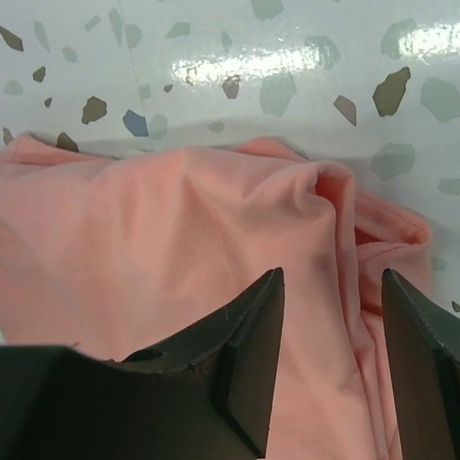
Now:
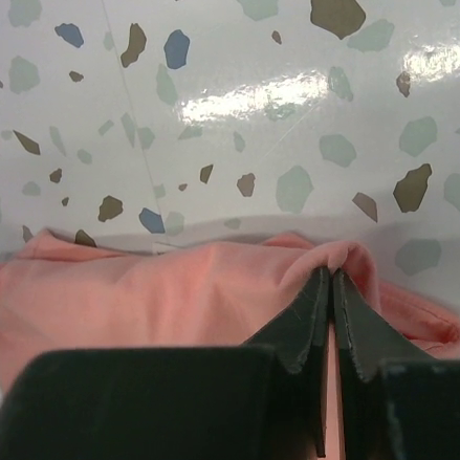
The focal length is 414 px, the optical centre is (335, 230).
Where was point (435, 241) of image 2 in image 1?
[410, 146]
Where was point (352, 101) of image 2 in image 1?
[339, 1]
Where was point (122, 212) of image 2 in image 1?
[105, 114]
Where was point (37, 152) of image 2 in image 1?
[20, 48]
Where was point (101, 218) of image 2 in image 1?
[84, 120]
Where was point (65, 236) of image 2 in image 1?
[47, 139]
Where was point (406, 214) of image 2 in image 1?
[383, 118]
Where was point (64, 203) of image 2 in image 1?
[47, 104]
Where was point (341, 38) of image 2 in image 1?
out of view
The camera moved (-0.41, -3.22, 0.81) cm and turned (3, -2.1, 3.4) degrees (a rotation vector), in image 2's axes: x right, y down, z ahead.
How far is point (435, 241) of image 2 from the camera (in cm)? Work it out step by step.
In image 1: (410, 146)
Lens distortion: small
Corrected for the turn = (410, 146) rotated by (-3, 2.1, -3.4) degrees = (421, 163)
Parallax in y = 163 - 241 = -78 px
Pixels from centre = 163 - 230 = -67 px
Depth = (focal length * move down - pixels from centre * move ahead) / parallax = (414 * (-3.22) - (-67) * 0.81) / (-78) = (-1333.08 - (-54.27)) / (-78) = -1278.81 / (-78) = 16.4 cm
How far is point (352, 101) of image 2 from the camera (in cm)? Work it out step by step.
In image 1: (339, 1)
Lens distortion: small
Corrected for the turn = (339, 1) rotated by (-3, 2.1, -3.4) degrees = (341, 28)
Parallax in y = 28 - 101 = -73 px
Pixels from centre = 28 - 230 = -202 px
Depth = (focal length * move down - pixels from centre * move ahead) / parallax = (414 * (-3.22) - (-202) * 0.81) / (-73) = (-1333.08 - (-163.62)) / (-73) = -1169.46 / (-73) = 16.0 cm
